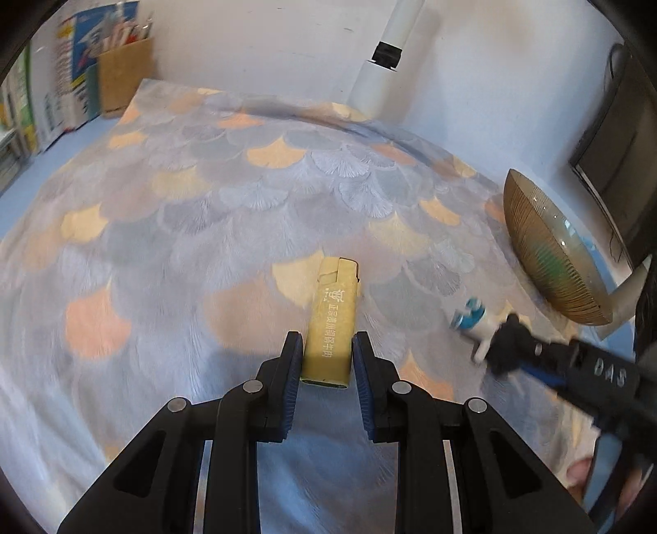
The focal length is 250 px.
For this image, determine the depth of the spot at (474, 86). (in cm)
26.0 centimetres
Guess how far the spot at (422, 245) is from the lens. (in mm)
209 millimetres
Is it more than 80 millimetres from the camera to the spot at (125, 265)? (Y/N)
Y
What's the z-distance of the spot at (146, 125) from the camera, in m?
0.217 metres
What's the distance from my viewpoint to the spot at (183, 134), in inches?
8.5 inches
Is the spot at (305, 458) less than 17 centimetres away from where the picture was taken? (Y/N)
Y
